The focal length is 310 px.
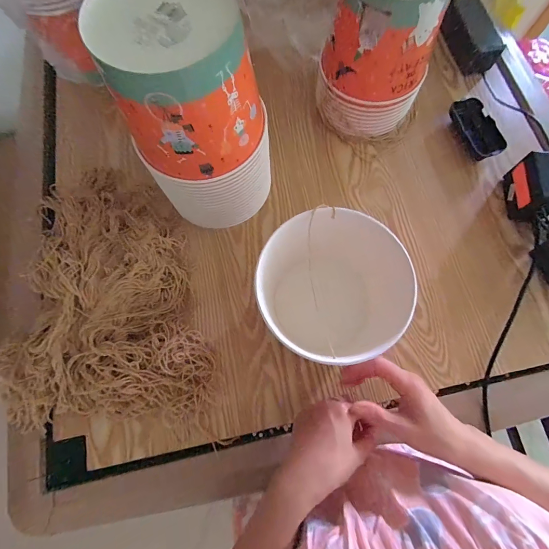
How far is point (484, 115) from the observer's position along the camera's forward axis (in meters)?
0.505

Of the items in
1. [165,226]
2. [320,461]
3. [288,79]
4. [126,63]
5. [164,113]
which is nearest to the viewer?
[126,63]

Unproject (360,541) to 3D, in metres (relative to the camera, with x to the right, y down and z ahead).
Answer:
(0.073, 0.226, 0.281)

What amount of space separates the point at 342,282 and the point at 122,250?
307mm

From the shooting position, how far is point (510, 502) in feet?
0.903

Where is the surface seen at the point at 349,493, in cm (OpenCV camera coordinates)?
(8.2, 23.8, 35.7)

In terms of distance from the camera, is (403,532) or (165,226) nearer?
(403,532)

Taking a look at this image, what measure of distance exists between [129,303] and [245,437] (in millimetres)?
234

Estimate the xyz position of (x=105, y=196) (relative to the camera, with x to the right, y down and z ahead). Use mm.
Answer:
(-258, -122, 478)

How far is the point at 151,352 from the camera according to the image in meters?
0.411

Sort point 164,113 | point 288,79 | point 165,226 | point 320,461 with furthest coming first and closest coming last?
point 288,79
point 165,226
point 320,461
point 164,113

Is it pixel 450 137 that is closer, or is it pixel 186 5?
pixel 186 5

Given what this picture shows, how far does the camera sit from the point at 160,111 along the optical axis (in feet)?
0.875

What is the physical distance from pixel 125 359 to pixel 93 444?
118 mm

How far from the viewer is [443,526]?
0.274m

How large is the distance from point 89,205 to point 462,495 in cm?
56.3

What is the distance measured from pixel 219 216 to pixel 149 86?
0.227m

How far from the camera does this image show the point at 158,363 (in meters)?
0.403

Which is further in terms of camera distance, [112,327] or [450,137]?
[450,137]

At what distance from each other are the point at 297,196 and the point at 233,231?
11.8 cm

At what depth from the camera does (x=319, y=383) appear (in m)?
0.429

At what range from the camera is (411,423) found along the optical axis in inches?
12.69

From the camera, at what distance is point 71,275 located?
411 millimetres
